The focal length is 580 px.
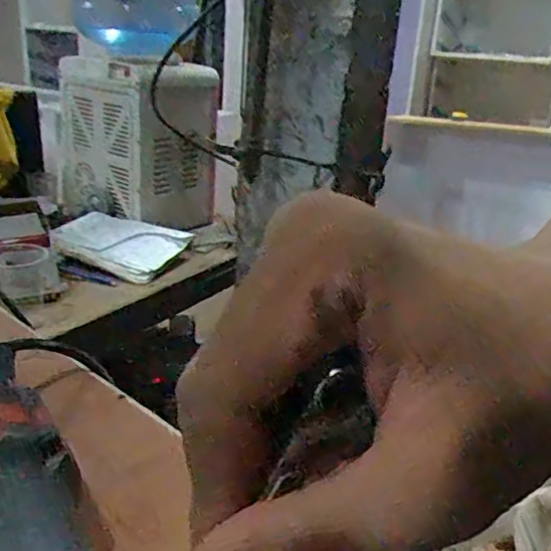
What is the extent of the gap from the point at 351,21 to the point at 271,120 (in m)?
0.197

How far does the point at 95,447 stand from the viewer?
1.054 feet

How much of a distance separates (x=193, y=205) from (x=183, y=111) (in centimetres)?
22.5

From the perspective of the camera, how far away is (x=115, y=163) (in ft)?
4.006

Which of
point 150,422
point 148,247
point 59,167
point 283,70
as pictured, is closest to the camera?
point 150,422

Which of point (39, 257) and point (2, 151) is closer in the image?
point (39, 257)

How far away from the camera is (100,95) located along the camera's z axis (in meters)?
1.185

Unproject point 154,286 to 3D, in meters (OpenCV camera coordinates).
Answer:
(-0.224, 0.019, 1.075)

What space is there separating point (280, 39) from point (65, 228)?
1.793 feet

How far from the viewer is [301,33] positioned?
35.45 inches

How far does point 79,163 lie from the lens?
4.121ft

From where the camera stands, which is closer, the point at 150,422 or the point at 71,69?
the point at 150,422

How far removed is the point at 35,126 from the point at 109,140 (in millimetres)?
166

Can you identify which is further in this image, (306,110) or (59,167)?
(59,167)

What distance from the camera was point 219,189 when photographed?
1.384 m

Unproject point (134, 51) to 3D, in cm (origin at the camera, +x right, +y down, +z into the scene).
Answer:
(-27.2, -43.0, 112.1)

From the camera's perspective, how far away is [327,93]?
96.5cm

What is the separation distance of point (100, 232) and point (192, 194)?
26.5 cm

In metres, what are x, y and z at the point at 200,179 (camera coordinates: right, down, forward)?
(-0.171, -0.219, 1.329)

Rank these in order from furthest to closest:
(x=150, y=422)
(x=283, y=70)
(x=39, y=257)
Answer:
(x=283, y=70)
(x=39, y=257)
(x=150, y=422)

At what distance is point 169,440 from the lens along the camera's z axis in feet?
1.088

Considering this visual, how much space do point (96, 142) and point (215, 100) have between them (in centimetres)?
27.9

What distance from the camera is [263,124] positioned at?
0.973m
